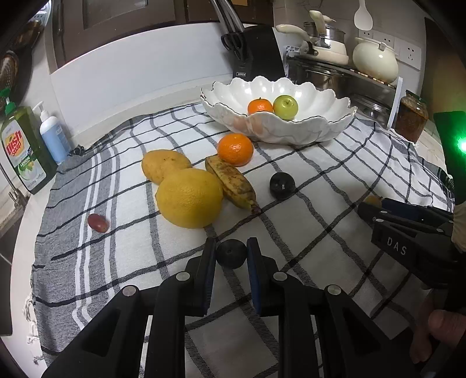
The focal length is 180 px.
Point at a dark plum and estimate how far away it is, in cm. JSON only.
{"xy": [282, 186], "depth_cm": 17.9}
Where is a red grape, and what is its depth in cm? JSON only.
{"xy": [98, 222], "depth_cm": 16.6}
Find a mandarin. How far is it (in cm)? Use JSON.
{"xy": [260, 106], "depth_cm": 29.4}
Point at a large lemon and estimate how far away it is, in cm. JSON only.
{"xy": [189, 198], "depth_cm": 13.8}
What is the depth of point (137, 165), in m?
0.26
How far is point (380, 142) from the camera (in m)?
0.27
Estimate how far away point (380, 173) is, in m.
0.21
